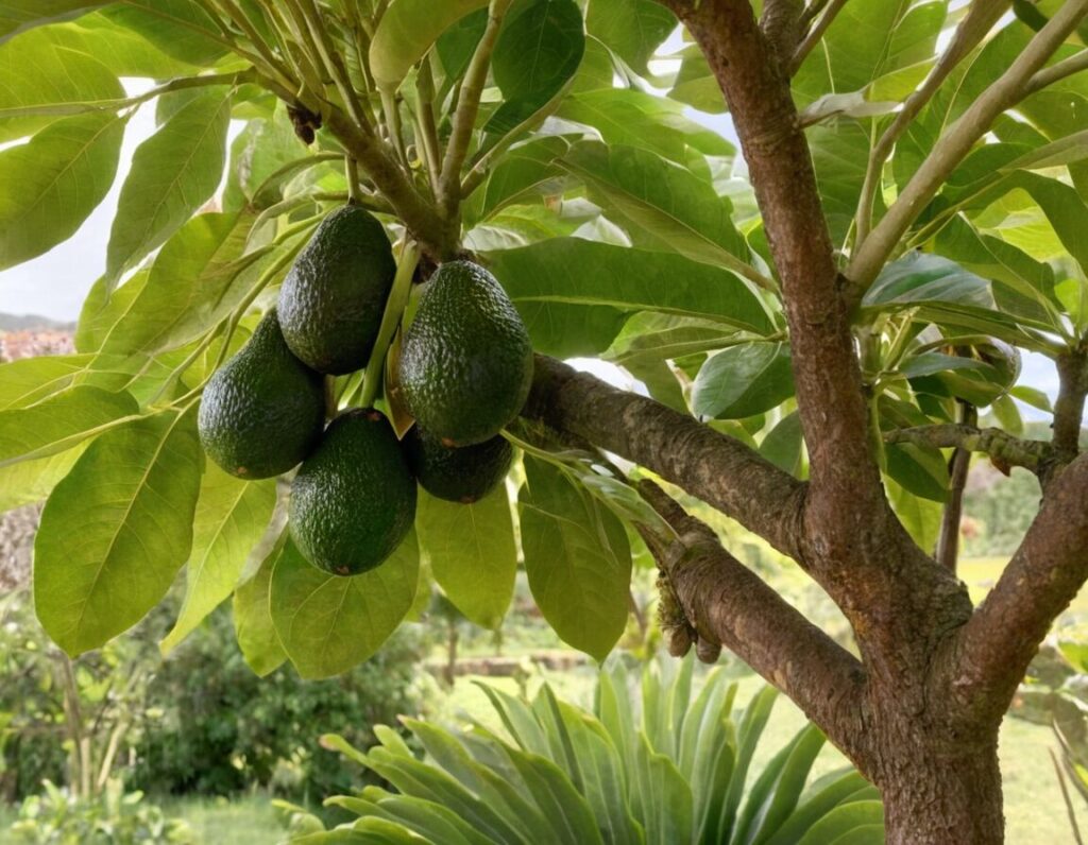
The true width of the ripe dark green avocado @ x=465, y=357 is 8.5cm.
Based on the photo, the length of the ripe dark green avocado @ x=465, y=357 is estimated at 11.9cm.
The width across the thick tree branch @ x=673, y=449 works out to 4.3cm.
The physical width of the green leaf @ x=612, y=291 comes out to 7.2cm.
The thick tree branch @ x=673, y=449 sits 101.7cm from the camera.
